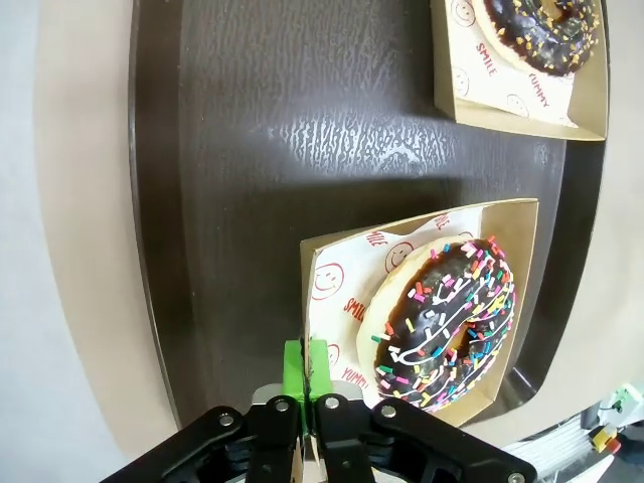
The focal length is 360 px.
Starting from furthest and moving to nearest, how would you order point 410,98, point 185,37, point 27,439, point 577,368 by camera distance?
point 577,368 → point 27,439 → point 410,98 → point 185,37

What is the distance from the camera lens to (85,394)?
0.220m

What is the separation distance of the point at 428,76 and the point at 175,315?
199mm

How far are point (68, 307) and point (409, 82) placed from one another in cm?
24.4

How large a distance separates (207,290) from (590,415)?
0.871m

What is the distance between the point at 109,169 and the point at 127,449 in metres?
0.225

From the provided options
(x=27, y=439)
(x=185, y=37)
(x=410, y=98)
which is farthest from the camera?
(x=27, y=439)

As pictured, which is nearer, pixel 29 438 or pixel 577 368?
pixel 29 438

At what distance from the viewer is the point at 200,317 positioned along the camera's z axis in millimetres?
209

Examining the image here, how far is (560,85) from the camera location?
0.188 meters

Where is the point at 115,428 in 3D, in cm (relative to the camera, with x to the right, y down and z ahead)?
(-15.7, 14.1, 23.2)

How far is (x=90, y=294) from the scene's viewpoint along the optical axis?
7.59 inches

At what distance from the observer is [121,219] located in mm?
182

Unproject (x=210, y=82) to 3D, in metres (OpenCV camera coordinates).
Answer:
(-0.053, -0.084, 0.165)

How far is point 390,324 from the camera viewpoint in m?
0.151

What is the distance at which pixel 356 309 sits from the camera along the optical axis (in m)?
0.160

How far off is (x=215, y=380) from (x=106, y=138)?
167mm

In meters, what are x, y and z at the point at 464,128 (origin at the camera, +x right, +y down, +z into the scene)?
(0.088, -0.071, 0.196)

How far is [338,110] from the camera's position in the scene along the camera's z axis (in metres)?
0.182

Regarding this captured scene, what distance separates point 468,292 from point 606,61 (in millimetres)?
190

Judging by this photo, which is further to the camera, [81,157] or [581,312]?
[581,312]

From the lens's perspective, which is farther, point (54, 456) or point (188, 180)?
point (54, 456)

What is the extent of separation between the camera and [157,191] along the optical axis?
176 mm
